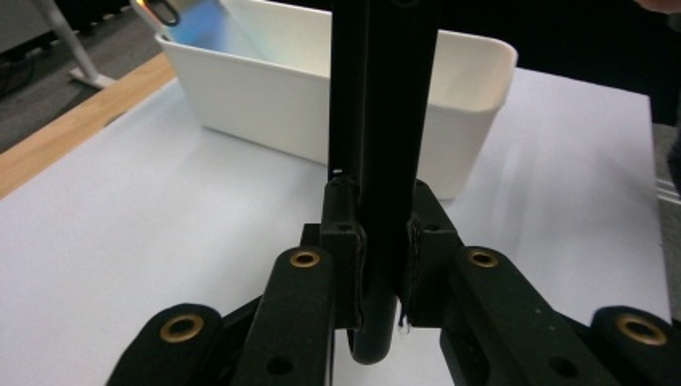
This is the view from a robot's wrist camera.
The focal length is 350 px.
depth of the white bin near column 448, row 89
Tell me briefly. Its depth is about 30.7 cm.
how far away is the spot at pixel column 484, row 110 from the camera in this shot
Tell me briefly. Maybe 20.9 cm.
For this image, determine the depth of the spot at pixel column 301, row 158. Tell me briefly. Estimated at 32.3 cm.
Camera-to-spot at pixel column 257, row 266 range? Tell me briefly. I'd say 25.3 cm.
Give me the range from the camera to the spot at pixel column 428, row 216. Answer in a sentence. The camera is 8.1 cm from the spot at pixel column 428, row 216.
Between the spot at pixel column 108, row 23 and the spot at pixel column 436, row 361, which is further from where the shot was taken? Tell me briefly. The spot at pixel column 108, row 23, it's more distant.
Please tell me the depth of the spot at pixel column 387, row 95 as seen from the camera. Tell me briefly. Somewhere near 6.2 cm.
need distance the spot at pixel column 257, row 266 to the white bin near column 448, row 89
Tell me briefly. approx 21.9 cm
